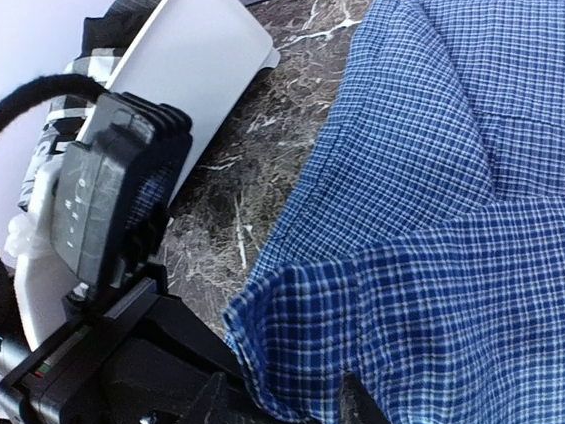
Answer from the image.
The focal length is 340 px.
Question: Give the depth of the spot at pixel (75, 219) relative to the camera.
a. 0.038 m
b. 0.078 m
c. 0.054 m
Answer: b

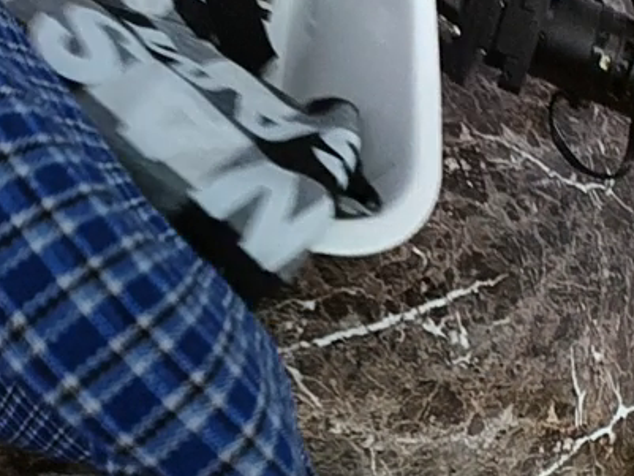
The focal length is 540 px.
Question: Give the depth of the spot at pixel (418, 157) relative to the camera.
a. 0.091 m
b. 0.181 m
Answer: b

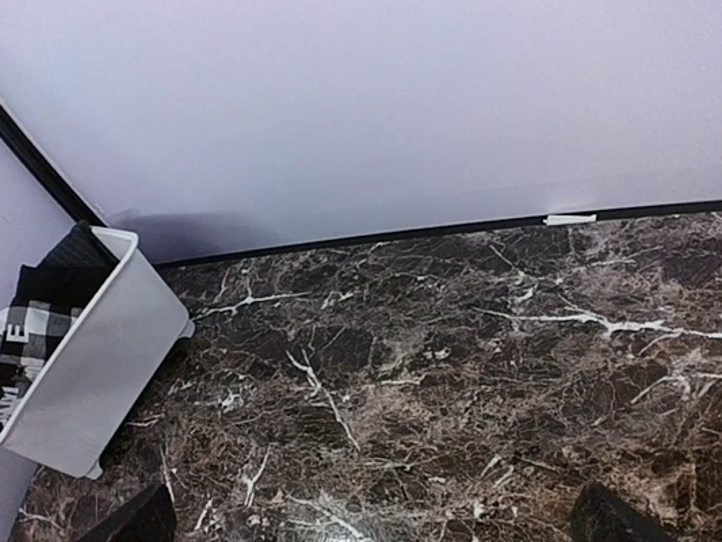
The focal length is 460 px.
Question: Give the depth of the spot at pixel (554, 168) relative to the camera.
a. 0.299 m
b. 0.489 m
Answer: b

